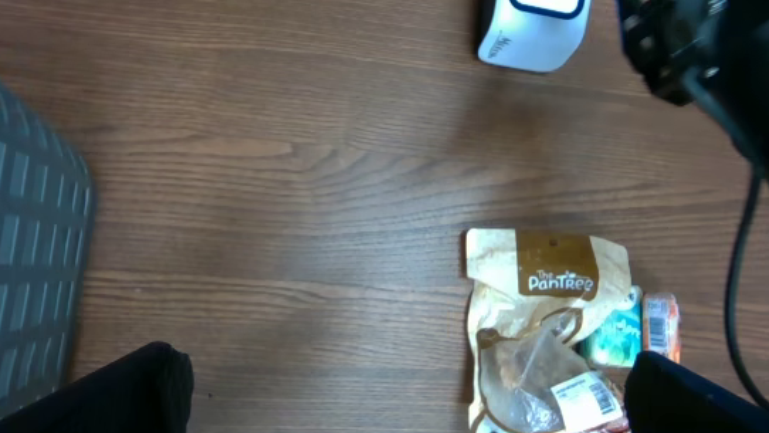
Operator: Looking at the gripper, is the teal packet seen at (610, 347) off to its left or its right?
Robot: Right
Operator: Give the distance from the end effector fingertips to the grey basket seen at (21, 192). Roughly is fine.
Robot: 11 inches
Operator: How should the jaws travel relative to themselves to get to the barcode label seen at (602, 393)? Roughly is fine.
Robot: Right by 6 inches, then down by 9 inches, then forward by 8 inches
Operator: How far forward, along the gripper's axis, is the teal packet seen at (610, 347) from the tips of the jaws? Roughly is fine.
Robot: 10 inches
